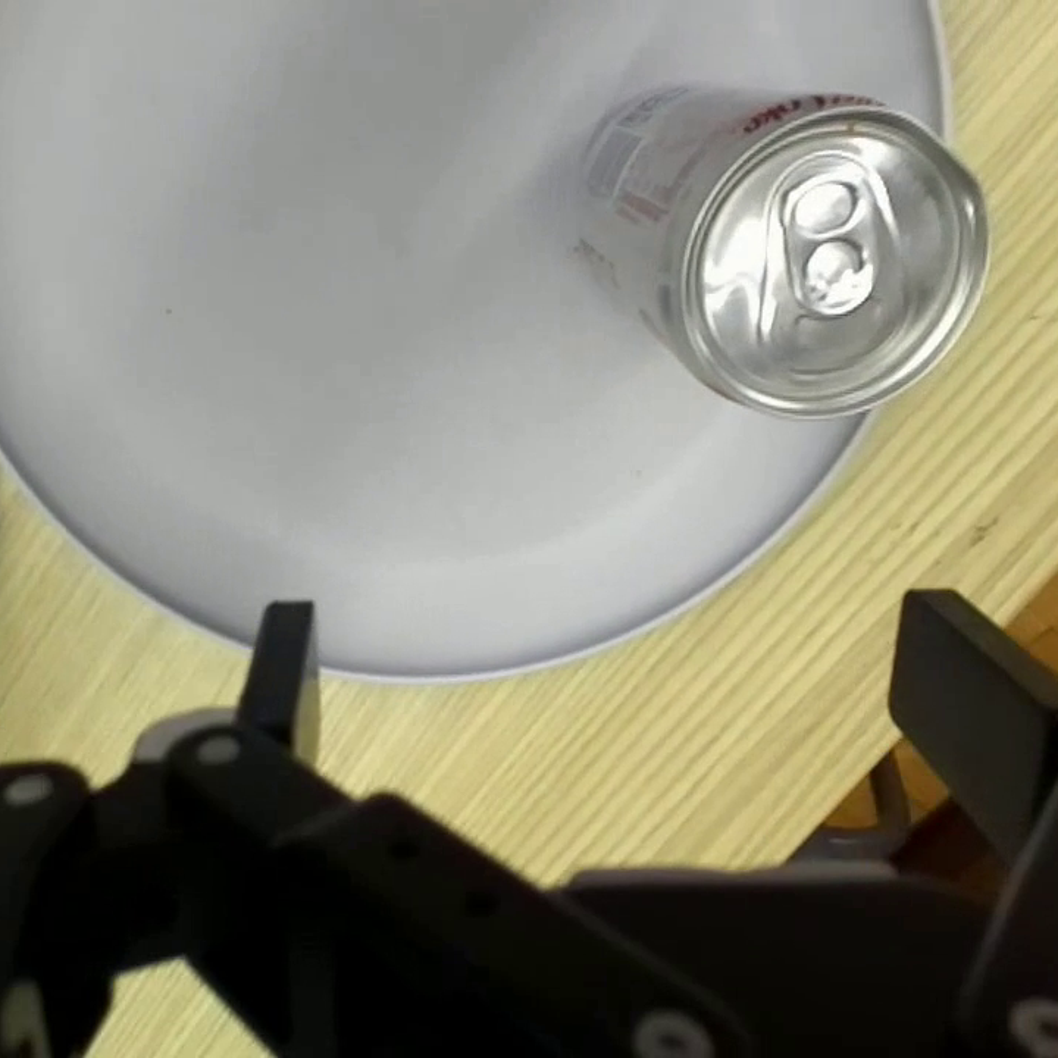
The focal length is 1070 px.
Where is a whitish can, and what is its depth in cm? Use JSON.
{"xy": [783, 222], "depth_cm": 18.5}
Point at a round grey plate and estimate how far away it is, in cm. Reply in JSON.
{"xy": [319, 394], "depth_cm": 30.6}
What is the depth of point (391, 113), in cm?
27.8
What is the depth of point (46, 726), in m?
0.35
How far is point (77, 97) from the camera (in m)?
0.28
